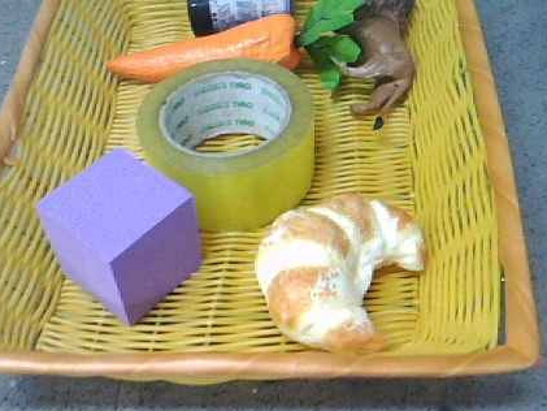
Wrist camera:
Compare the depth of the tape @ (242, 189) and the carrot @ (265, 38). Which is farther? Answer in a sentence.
Between the tape @ (242, 189) and the carrot @ (265, 38), the object deeper in the scene is the carrot.

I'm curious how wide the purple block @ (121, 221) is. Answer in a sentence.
A grasp on the purple block @ (121, 221) requires a jaw opening of about 81 millimetres.

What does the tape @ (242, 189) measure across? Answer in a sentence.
The breadth of the tape @ (242, 189) is about 102 millimetres.

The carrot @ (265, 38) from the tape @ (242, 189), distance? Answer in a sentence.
A string stretched from the carrot @ (265, 38) to the tape @ (242, 189) would measure 147 millimetres.

